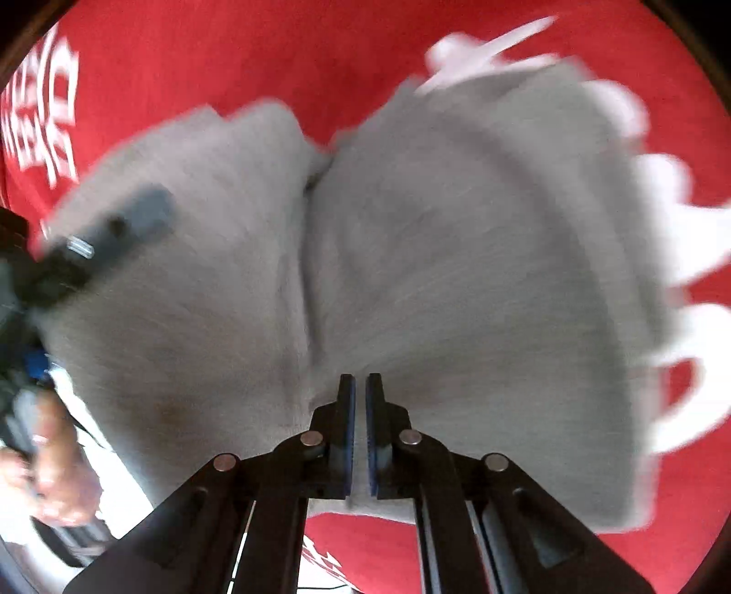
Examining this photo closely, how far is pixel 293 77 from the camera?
0.169m

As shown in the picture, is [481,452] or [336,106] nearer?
[481,452]

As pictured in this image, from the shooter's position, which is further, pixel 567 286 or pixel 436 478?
pixel 567 286

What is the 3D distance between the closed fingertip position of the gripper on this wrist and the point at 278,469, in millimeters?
64

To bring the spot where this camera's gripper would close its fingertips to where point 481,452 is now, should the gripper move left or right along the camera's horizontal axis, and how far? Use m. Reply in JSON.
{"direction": "right", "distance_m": 0.060}

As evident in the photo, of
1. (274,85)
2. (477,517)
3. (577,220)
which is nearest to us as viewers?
(477,517)

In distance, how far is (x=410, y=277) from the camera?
164mm

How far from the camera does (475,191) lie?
154mm

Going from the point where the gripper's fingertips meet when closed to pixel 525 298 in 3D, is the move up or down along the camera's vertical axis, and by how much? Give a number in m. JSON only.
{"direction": "up", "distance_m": 0.043}

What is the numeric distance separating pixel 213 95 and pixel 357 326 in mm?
219

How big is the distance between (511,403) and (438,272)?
83 millimetres

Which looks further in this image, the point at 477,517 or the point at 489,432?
the point at 489,432

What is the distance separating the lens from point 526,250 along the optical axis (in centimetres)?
13.5

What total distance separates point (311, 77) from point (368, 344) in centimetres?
22.3

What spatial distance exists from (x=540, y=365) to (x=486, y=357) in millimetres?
31

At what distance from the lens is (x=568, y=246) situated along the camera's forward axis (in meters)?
0.122

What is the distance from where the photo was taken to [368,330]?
0.555 ft

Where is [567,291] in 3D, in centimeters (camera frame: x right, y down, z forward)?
(10.9, -1.0, 12.2)

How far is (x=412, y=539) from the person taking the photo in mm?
145

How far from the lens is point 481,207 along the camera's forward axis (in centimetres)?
15.1

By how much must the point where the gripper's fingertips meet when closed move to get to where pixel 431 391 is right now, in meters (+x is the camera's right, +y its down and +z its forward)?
(0.035, 0.007, 0.013)

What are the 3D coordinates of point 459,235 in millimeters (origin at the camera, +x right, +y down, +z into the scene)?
(56, -44, 155)

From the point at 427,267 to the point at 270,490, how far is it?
0.137 m

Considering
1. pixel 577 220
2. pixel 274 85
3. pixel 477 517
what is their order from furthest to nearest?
pixel 274 85, pixel 577 220, pixel 477 517

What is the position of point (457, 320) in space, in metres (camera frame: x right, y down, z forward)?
(0.051, 0.005, 0.147)

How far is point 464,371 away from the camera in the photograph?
139 millimetres

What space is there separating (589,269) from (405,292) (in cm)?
10.9
